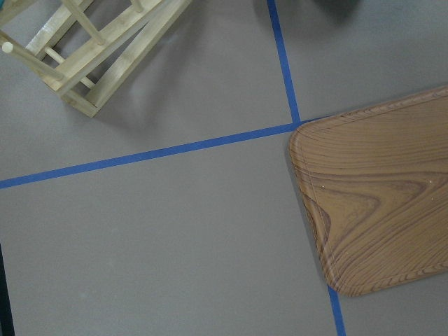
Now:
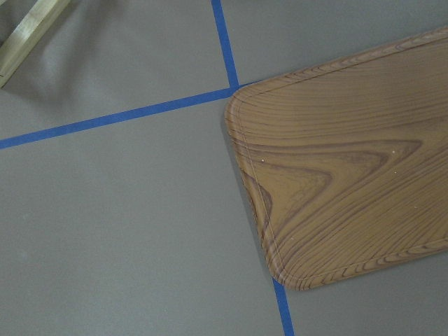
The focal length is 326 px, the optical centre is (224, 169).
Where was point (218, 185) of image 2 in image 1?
[282, 206]
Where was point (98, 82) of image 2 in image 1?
[179, 115]
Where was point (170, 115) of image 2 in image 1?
[241, 145]
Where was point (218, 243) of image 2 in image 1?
[282, 256]
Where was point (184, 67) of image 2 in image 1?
[254, 104]
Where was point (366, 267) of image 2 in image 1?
[408, 277]
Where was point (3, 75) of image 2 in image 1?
[97, 106]
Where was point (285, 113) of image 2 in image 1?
[342, 146]
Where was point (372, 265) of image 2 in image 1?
[412, 276]
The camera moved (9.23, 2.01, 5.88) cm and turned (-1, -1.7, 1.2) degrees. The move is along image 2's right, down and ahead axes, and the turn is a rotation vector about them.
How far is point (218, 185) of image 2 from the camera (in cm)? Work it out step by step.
Match in image 1: (282, 206)
Lens distortion: small
Corrected for the turn = (282, 206) rotated by (1, 1.7, -1.2) degrees = (293, 199)
Disparity in x = 293 - 218 = 75 px
Pixels from centre = 293 - 224 = 69 px
Depth = (focal length * move right - pixels from centre * move ahead) / disparity = (326 * 9.23 - 69 * 5.88) / 75 = (3008.98 - 405.72) / 75 = 2603.26 / 75 = 34.7 cm
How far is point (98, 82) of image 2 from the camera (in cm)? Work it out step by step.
Match in image 1: (179, 115)
Lens distortion: small
Corrected for the turn = (179, 115) rotated by (1, 1.7, -1.2) degrees = (188, 110)
Disparity in x = 188 - 98 = 90 px
Pixels from centre = 188 - 224 = -36 px
Depth = (focal length * move right - pixels from centre * move ahead) / disparity = (326 * 9.23 - (-36) * 5.88) / 90 = (3008.98 - (-211.68)) / 90 = 3220.66 / 90 = 35.8 cm
